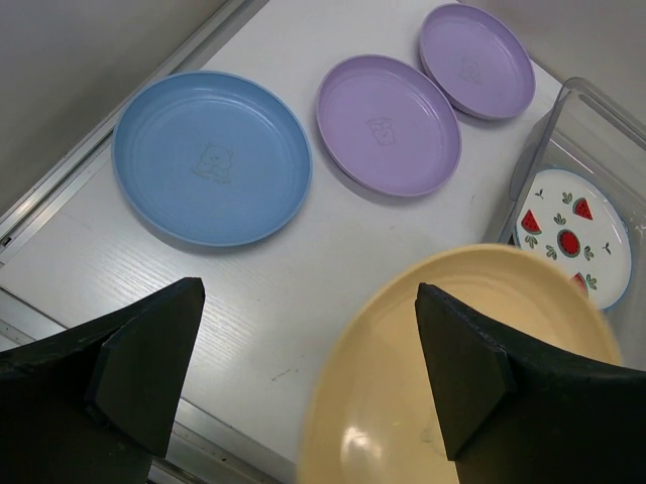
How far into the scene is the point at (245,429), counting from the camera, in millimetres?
363
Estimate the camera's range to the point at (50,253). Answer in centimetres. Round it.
35
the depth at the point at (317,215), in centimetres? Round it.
44
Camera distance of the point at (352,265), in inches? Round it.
17
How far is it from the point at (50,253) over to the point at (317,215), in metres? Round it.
0.26
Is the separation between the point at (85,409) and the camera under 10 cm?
yes
